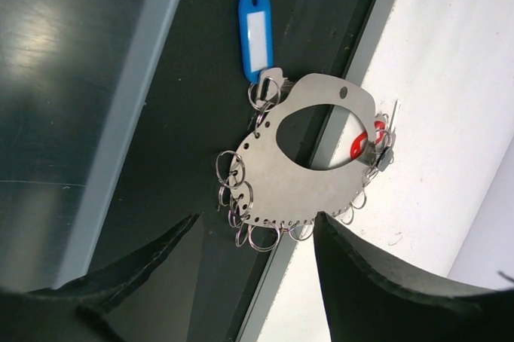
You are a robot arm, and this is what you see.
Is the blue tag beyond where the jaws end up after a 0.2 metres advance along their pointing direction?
no
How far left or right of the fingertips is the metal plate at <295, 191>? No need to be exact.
0.03 metres right
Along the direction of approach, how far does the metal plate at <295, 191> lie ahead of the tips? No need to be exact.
0.07 metres
